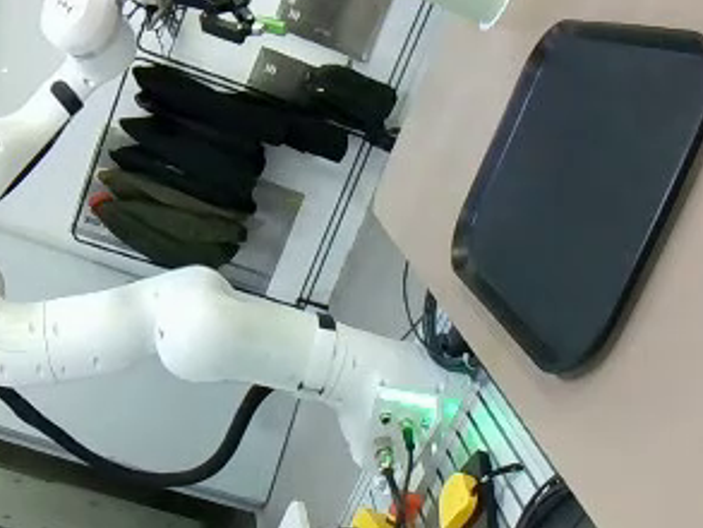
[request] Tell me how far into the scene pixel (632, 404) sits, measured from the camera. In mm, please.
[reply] 521 mm
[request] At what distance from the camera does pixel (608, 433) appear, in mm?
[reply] 534 mm
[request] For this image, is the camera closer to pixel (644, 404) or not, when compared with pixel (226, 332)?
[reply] Yes
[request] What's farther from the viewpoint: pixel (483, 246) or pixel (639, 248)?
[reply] Pixel (483, 246)
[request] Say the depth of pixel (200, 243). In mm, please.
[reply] 4237 mm
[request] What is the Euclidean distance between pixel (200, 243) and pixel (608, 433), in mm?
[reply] 3818 mm
